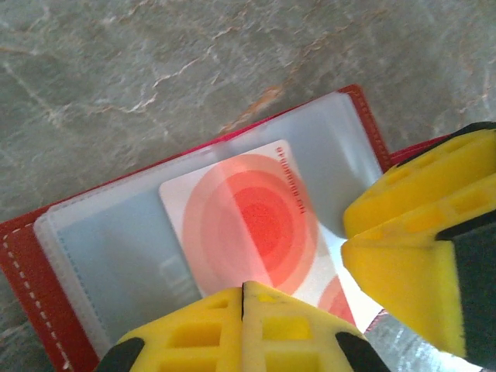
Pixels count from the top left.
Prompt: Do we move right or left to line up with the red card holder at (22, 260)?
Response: I'm going with left.

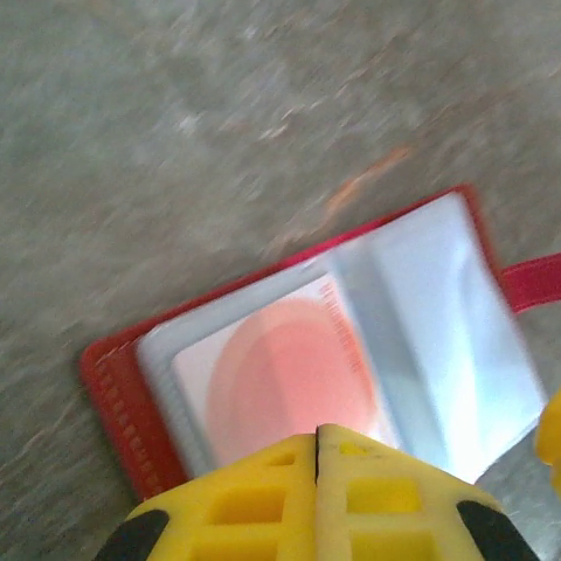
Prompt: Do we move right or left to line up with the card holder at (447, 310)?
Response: I'm going with right.

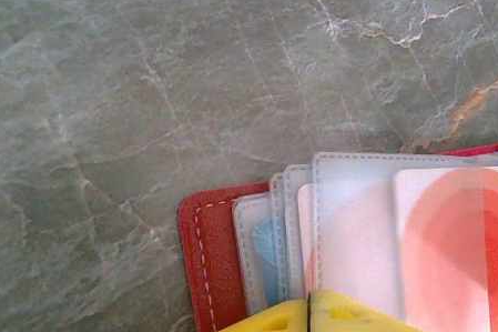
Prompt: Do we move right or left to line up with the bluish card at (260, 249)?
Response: I'm going with left.

